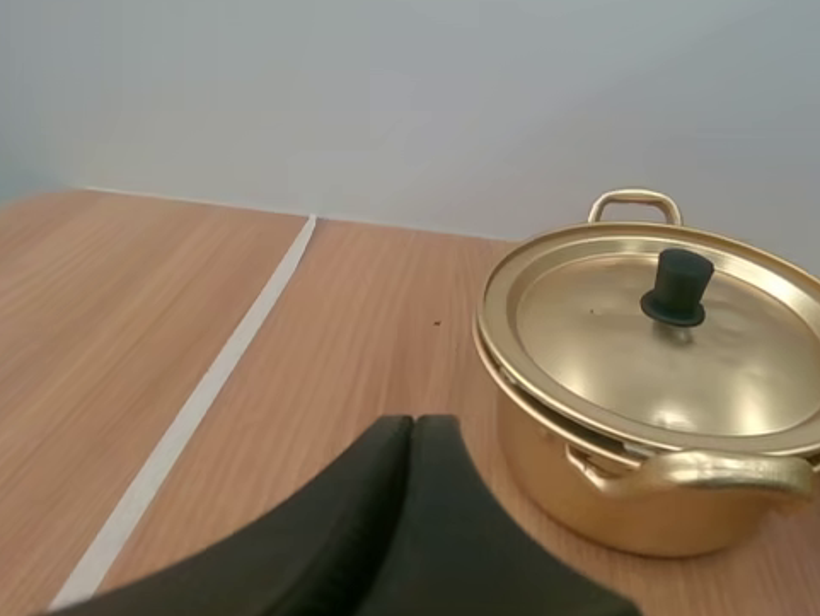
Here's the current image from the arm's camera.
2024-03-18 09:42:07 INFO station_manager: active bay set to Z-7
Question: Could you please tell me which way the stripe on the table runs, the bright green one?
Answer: The stripe is actually white, not green, and it runs from the near left toward the back of the table.

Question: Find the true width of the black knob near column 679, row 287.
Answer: 21mm.

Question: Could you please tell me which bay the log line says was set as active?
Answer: The active bay was set to Z-7.

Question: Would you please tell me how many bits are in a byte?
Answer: Eight bits.

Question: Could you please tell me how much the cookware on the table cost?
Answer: Sorry, the photo can't show that.

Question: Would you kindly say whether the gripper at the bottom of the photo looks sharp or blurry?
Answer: The gripper at the bottom looks blurry.

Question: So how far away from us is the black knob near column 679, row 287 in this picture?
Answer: 271mm.

